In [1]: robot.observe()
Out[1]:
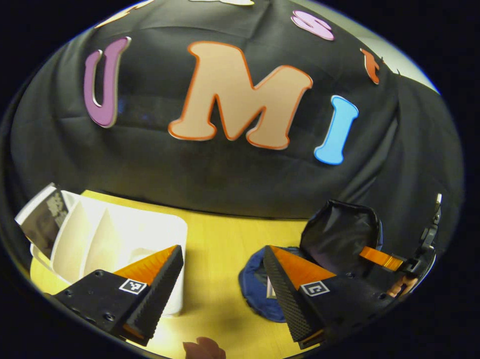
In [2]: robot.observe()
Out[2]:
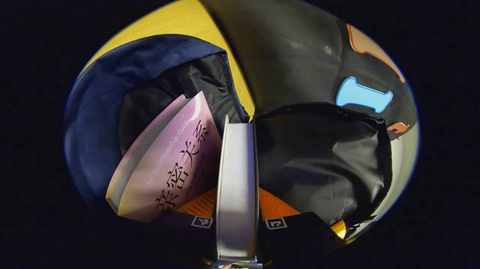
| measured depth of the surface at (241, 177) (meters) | 0.106 |
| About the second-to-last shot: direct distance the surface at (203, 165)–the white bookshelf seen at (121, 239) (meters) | 0.335 |
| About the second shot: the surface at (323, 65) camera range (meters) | 0.188 |
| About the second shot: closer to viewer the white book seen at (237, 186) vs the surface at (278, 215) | surface at (278, 215) |
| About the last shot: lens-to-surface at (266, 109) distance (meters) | 0.477 |
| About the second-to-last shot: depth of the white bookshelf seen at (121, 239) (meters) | 0.310 |
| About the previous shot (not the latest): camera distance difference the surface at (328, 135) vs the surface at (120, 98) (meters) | 0.207 |
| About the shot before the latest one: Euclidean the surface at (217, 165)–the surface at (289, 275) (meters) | 0.400 |
